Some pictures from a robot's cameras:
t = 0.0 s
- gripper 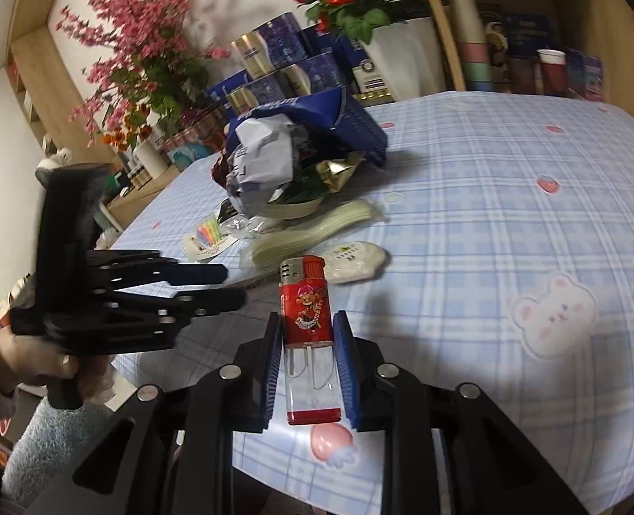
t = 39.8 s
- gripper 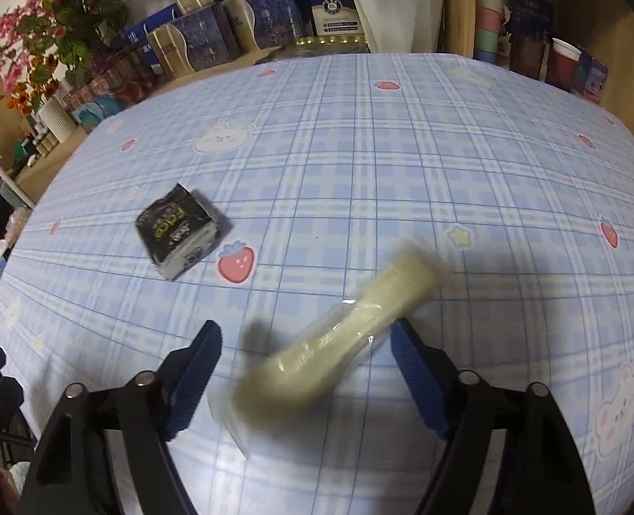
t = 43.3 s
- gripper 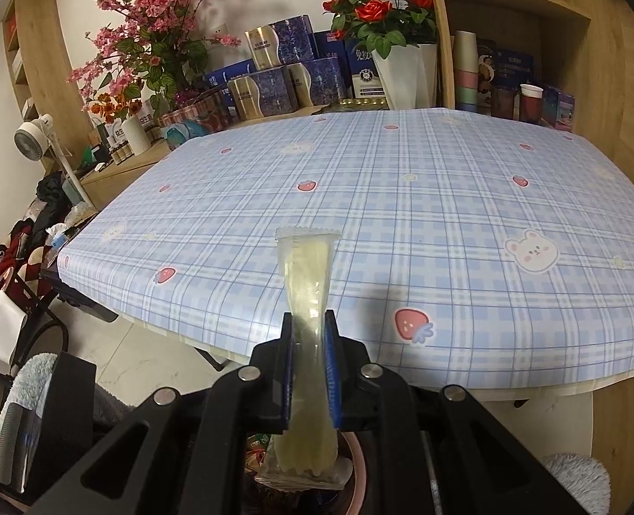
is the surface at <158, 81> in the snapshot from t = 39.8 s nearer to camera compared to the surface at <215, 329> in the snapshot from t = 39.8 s no
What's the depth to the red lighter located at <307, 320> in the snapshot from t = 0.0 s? 0.120 m
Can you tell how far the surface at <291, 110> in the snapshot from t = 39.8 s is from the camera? 0.243 m
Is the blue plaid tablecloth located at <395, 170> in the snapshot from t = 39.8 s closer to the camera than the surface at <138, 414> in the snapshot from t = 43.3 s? no
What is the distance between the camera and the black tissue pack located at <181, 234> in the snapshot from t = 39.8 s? 0.154 m
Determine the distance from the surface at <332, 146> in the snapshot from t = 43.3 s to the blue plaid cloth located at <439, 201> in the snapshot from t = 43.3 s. 0.229 m
